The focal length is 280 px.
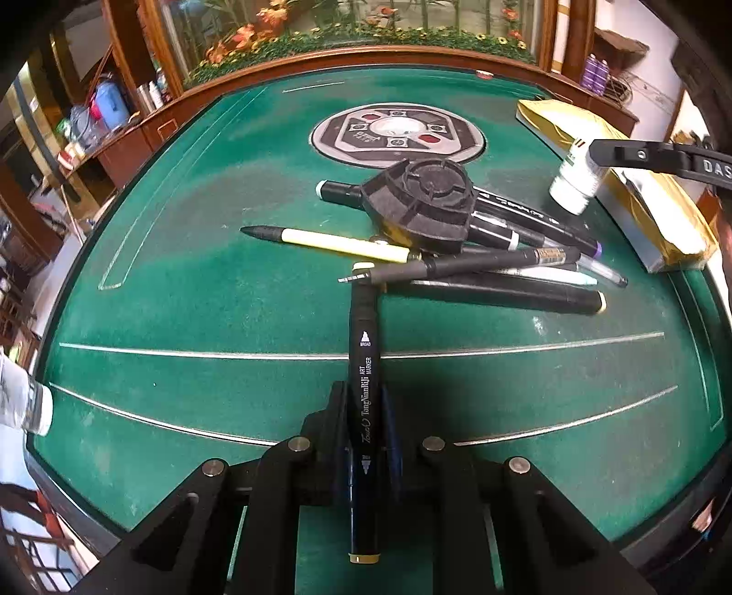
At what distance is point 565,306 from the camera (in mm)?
134

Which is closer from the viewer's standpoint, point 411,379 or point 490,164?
point 411,379

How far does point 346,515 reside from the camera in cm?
10.2

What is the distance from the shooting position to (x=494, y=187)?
0.656 feet

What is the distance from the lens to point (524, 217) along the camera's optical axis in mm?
163

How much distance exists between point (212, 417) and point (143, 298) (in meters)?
0.125

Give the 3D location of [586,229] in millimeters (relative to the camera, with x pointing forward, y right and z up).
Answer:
(174, 191, 73)

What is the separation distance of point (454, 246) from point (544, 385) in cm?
8.8

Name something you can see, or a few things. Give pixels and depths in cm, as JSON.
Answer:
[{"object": "black holder", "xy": [421, 206], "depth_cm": 13.5}, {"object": "black art marker", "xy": [364, 366], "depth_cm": 12.0}, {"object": "tabletop", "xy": [183, 298], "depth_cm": 16.9}]

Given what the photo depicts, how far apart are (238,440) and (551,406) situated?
161 millimetres

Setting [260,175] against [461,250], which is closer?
[461,250]

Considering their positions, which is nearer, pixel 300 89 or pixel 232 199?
pixel 232 199

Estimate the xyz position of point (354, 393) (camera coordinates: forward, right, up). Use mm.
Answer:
(113, -3, -32)

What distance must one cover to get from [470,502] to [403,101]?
0.439 metres

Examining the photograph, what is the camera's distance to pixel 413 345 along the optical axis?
13.9 cm

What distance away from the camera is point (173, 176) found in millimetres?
273

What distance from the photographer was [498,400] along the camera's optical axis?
121mm

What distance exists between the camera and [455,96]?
12.88 inches
